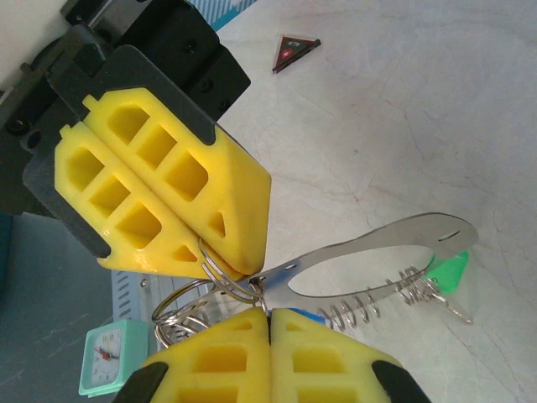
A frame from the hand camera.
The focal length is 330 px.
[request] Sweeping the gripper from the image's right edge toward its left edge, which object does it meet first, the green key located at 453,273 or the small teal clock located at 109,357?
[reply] The green key
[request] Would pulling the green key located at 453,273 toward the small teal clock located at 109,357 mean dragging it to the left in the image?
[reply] Yes
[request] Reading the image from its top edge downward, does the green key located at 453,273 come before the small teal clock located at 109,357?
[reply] Yes
